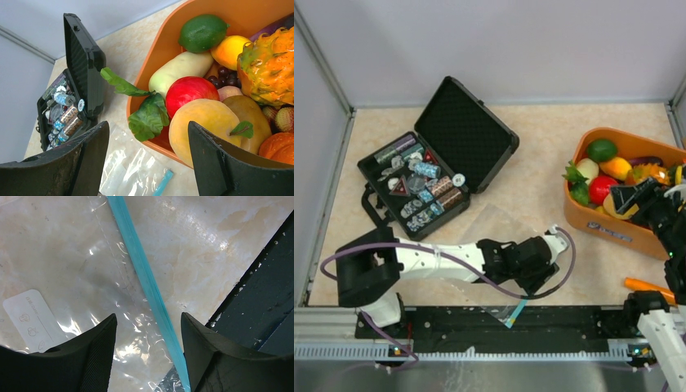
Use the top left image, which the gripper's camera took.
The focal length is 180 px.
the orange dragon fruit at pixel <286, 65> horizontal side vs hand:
right
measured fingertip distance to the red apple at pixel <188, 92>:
11cm
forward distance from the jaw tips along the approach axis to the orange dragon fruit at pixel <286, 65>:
7cm
